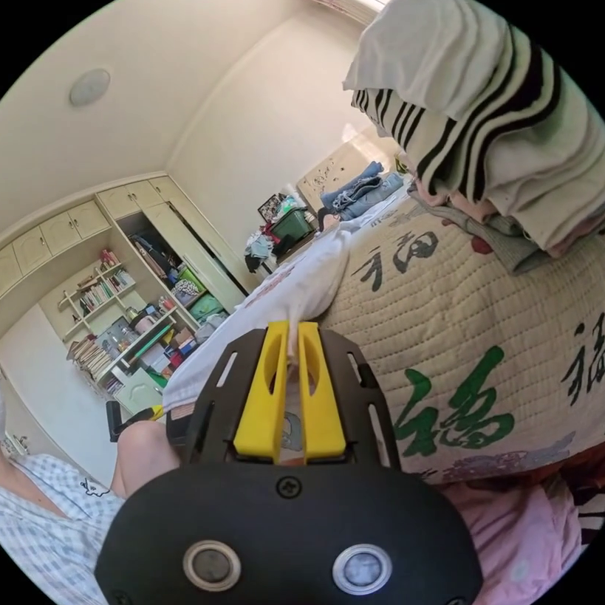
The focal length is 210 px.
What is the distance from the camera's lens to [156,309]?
277.0 cm

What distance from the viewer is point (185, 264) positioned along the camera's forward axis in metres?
3.014

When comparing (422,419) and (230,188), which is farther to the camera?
(230,188)

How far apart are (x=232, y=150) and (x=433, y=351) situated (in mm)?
3814

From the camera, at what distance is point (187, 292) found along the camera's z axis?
2.942 m

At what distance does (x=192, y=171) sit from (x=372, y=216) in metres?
3.960

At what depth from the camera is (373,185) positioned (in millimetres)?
822

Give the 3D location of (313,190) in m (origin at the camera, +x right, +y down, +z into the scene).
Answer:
(0.167, -1.600, 2.761)

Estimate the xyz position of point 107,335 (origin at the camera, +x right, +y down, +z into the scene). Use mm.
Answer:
(-2619, 357, 2013)

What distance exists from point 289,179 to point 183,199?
206.6 centimetres

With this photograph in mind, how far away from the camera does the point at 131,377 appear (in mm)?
1893

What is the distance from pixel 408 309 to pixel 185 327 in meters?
3.131

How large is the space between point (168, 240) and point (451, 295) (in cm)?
370.4

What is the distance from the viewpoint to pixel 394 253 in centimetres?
27.0

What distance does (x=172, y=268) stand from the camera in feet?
9.482

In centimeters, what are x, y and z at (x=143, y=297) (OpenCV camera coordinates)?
(-264.6, -16.2, 287.8)

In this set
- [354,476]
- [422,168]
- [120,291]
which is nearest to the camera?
[354,476]

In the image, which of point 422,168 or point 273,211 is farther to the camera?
point 273,211

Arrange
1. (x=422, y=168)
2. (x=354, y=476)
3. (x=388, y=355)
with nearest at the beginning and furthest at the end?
(x=354, y=476) < (x=422, y=168) < (x=388, y=355)

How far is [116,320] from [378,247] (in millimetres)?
3496

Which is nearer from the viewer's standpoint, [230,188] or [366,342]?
[366,342]

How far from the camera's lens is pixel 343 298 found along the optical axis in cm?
27.5

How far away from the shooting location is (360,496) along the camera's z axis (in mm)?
37
